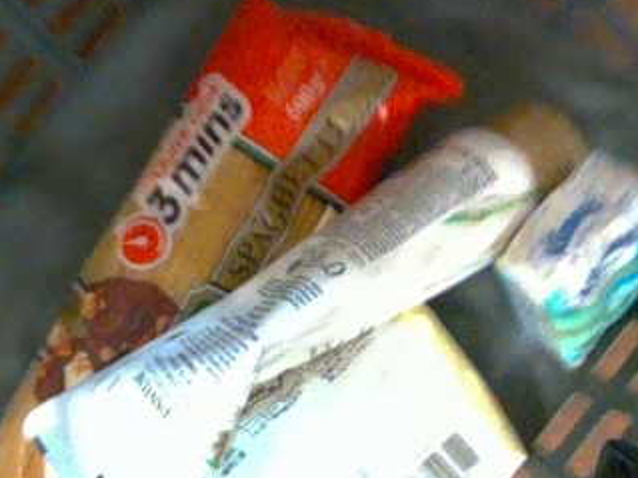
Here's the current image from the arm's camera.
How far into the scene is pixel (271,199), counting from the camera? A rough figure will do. 24 centimetres, roughly.
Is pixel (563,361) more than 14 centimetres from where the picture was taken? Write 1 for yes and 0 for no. 1
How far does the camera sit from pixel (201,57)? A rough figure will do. It's 27 centimetres away.
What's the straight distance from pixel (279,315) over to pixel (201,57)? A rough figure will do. Roughly 13 centimetres in a straight line.
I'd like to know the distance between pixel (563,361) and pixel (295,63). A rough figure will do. About 16 centimetres, straight-line.
